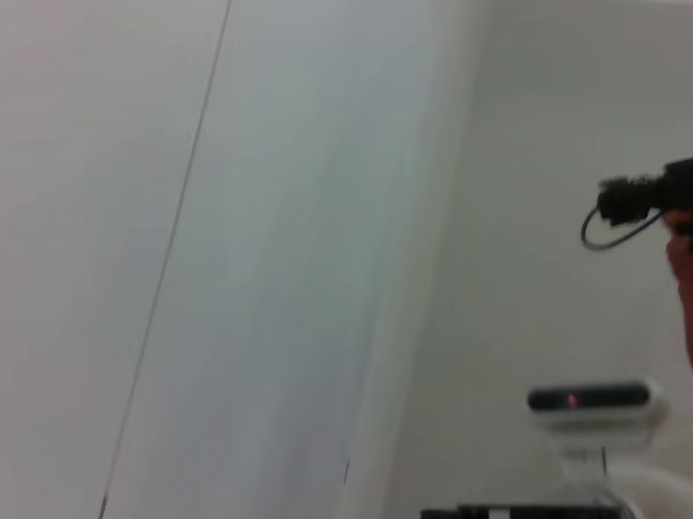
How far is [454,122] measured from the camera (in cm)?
158.0

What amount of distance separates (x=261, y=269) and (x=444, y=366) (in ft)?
2.562

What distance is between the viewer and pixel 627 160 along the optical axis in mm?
1612

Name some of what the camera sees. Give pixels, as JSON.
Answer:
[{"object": "white sensor bar", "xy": [592, 400]}]

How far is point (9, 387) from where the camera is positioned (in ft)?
1.808

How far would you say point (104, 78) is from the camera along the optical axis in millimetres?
594

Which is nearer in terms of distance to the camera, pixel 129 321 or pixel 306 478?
pixel 129 321

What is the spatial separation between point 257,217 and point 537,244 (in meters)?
0.892

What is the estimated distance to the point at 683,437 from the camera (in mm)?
1487

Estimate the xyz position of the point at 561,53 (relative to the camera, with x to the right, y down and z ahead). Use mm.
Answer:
(451, -433, 1690)

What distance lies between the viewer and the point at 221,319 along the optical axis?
81.8 centimetres

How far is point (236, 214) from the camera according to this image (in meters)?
0.811

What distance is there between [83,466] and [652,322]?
119.6 cm

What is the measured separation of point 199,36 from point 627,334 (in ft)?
3.685

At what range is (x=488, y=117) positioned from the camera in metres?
1.683

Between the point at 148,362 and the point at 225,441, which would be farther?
the point at 225,441

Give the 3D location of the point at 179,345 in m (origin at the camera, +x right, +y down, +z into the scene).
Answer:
(-0.159, 0.082, 0.750)

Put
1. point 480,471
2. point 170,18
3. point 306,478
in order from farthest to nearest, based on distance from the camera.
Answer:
point 480,471, point 306,478, point 170,18
